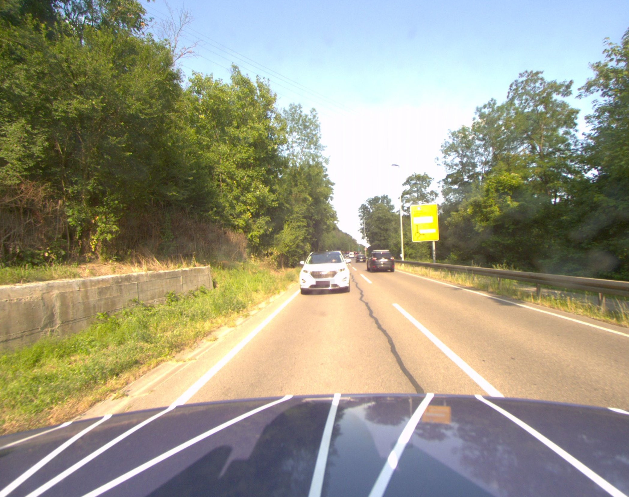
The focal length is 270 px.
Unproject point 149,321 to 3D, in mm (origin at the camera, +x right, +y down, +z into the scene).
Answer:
(-3424, 1548, 6055)

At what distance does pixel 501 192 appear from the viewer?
50.6 feet

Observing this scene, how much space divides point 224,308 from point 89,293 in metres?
2.74

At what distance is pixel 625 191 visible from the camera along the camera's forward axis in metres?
8.19

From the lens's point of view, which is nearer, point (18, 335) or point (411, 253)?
point (18, 335)

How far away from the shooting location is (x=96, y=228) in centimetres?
701

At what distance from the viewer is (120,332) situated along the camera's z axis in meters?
4.86

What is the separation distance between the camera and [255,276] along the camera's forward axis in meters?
15.7

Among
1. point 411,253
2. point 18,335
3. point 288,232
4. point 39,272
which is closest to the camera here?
point 18,335

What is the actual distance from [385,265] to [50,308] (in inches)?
613

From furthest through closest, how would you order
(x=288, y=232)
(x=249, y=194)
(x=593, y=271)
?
(x=288, y=232) > (x=249, y=194) > (x=593, y=271)

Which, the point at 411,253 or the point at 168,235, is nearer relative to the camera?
the point at 168,235

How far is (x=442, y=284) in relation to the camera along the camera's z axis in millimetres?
12845

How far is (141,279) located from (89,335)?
5.80 feet

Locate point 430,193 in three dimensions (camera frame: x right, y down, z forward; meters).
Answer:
(21.03, -9.81, 47.97)

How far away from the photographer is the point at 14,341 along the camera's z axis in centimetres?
433

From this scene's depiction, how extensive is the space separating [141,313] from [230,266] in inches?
282

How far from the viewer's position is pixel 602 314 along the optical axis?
5.83m

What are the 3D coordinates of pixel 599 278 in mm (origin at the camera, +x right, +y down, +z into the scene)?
(10675, 1122, 9298)

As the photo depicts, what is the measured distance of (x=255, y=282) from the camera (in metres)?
13.4

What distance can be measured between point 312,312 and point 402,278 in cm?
1012

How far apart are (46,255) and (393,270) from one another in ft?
50.9

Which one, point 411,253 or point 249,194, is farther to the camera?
point 411,253
